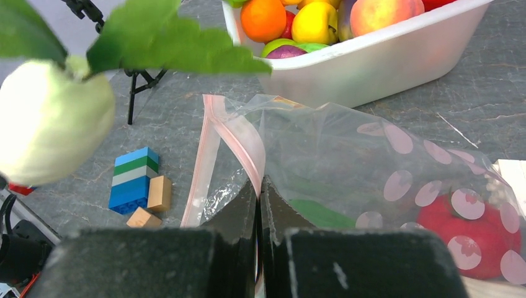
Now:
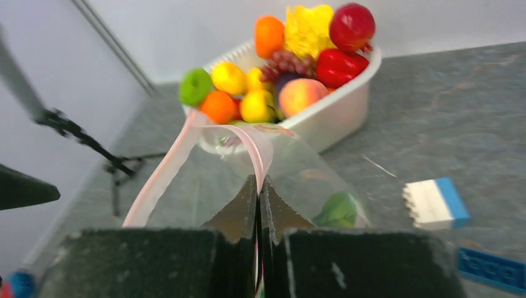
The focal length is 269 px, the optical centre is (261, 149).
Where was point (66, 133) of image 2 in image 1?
[83, 15]
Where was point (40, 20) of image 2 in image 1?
out of view
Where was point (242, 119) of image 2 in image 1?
[291, 38]
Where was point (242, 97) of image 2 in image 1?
[296, 11]
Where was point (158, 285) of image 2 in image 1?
on the gripper
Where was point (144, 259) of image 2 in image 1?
on the gripper
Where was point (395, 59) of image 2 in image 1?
out of view
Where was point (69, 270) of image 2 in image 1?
on the gripper
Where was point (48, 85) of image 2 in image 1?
out of view
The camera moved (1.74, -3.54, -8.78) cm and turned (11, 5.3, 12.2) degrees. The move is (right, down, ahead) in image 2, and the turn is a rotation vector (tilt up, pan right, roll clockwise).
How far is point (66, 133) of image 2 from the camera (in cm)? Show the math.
Same point in image 1: (83, 15)
Lens distortion: small
Without the rotation = (83, 15) rotated by (-11, -5.3, -12.2) degrees = (38, 109)
Shift in x = 38 - 66 = -28 px
Pixels from centre = 38 - 261 = -223 px
Depth = (focal length * move right - pixels from centre * move ahead) / shift = (269 * 1.74 - (-223) * (-8.78)) / (-28) = (468.06 - 1957.94) / (-28) = -1489.88 / (-28) = 53.2 cm
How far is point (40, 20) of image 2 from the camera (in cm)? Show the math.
Same point in image 1: out of view, so can't triangulate
Depth by eye: about 68.4 cm
